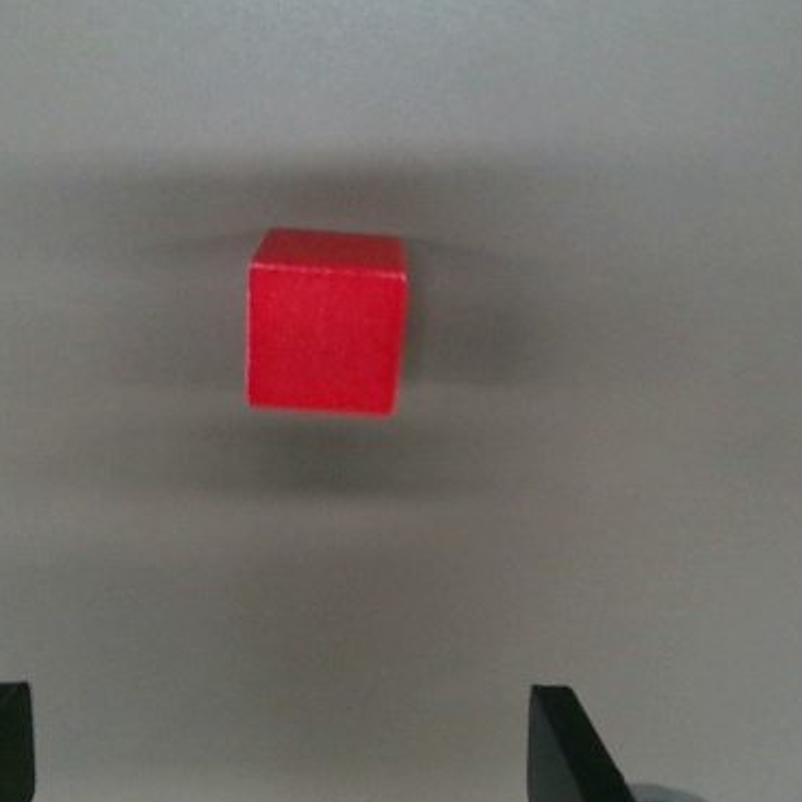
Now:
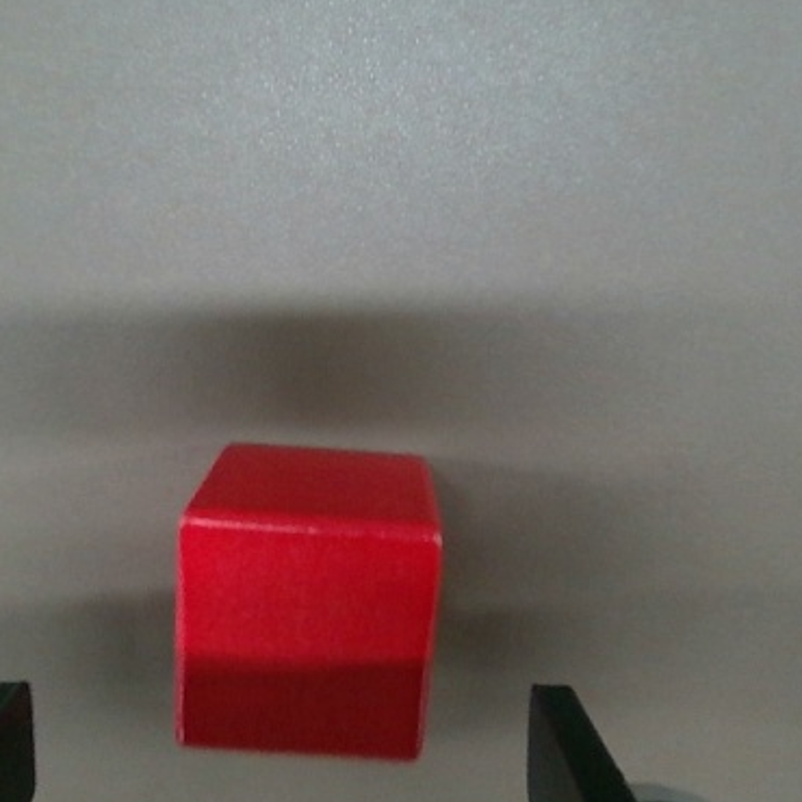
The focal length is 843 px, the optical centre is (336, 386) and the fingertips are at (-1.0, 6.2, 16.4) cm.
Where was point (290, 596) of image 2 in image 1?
[315, 311]
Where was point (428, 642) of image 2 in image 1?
[399, 339]
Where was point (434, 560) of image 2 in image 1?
[402, 290]
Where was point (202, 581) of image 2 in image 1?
[261, 302]
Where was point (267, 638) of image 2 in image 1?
[301, 336]
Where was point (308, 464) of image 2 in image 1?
[324, 240]
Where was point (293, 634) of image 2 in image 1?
[316, 333]
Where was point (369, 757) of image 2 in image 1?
[362, 411]
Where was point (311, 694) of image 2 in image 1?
[327, 370]
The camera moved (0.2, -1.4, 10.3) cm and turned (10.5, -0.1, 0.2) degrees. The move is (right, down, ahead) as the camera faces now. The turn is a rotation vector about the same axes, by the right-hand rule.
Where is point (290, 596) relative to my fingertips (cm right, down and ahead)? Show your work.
In image 1: (315, 311)
Lens distortion: small
Corrected for the turn = (315, 311) rotated by (-10.5, 0.1, -0.2) degrees = (316, 466)
Disparity in y = 466 − 596 = -130 px
Pixels from centre = 466 − 386 = 80 px
Depth = (focal length × move down − pixels from centre × move ahead) ÷ disparity = (843 × (-1.4) − 80 × 10.3) ÷ (-130) = (-1180.2 − 824) ÷ (-130) = -2004.2 ÷ (-130) = 15.4 cm
Right of the camera = (x − centre x) × depth ÷ focal length = (290 − 336) × 15.4 ÷ 843 = -0.8 cm
Down from the camera = (y − centre y) × depth ÷ focal length = (596 − 386) × 15.4 ÷ 843 = 3.8 cm
From the fingertips = (right, down, depth) − fingertips = (-0.8, 3.8, 15.4) − (-1.0, 6.2, 16.4) = (0.2, -2.4, -1.0) cm
Between the fingers? no
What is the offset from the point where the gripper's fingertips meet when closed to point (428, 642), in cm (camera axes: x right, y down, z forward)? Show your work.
In image 1: (399, 339)
Lens distortion: small
Corrected for the turn = (399, 339) rotated by (-10.5, 0.1, -0.2) degrees = (401, 494)
Disparity in y = 494 − 642 = -148 px
Pixels from centre = 494 − 386 = 108 px
Depth = (focal length × move down − pixels from centre × move ahead) ÷ disparity = (843 × (-1.4) − 108 × 10.3) ÷ (-148) = (-1180.2 − 1112.4) ÷ (-148) = -2292.6 ÷ (-148) = 15.5 cm
Right of the camera = (x − centre x) × depth ÷ focal length = (428 − 336) × 15.5 ÷ 843 = 1.7 cm
Down from the camera = (y − centre y) × depth ÷ focal length = (642 − 386) × 15.5 ÷ 843 = 4.7 cm
From the fingertips = (right, down, depth) − fingertips = (1.7, 4.7, 15.5) − (-1.0, 6.2, 16.4) = (2.7, -1.5, -0.9) cm
Between the fingers? maybe
